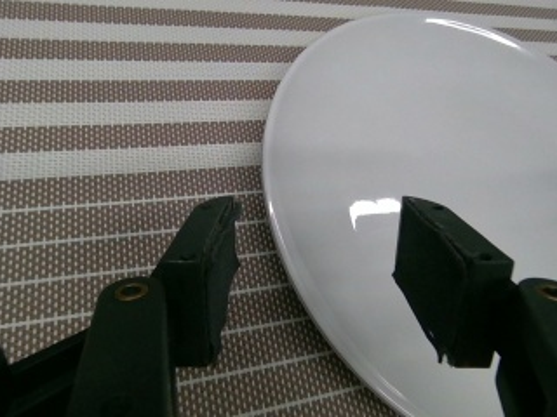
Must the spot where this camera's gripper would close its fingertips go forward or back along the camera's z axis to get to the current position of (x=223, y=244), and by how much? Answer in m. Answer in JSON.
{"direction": "back", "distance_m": 0.025}

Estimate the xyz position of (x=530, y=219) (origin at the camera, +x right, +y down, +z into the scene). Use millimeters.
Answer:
(119, 5, 175)

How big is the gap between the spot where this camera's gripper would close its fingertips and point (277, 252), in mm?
34

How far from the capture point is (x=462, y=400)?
0.123m

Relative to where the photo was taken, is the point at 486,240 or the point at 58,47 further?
the point at 58,47

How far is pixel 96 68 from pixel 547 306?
0.175 meters

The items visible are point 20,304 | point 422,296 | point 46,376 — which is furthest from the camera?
point 20,304

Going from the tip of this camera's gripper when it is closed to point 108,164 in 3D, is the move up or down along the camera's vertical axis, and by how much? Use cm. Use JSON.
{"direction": "up", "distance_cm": 2.4}

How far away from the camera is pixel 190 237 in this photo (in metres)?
0.082

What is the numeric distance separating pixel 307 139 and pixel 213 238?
0.088 meters

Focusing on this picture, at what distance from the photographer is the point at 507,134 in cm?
19.3

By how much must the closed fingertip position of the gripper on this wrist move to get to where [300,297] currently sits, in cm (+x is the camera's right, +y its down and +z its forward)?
(-0.4, 2.2, 1.3)

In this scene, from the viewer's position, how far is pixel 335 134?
0.551 ft

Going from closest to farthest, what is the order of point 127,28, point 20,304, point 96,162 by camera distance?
1. point 20,304
2. point 96,162
3. point 127,28

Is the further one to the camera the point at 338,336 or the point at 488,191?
the point at 488,191

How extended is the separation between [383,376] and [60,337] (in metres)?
0.103

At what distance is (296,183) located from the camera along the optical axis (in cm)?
15.0

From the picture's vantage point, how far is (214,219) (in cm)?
9.0

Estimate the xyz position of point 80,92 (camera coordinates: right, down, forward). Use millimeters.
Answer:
(-81, -47, 155)

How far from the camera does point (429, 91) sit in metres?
0.194

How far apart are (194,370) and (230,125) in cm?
9.8

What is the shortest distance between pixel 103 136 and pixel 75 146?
0.011 metres

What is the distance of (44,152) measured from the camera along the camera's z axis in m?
0.142

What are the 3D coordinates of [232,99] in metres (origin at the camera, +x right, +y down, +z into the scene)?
(-0.021, -0.049, 0.169)

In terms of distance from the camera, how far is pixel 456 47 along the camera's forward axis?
200mm

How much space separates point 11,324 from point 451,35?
0.232m
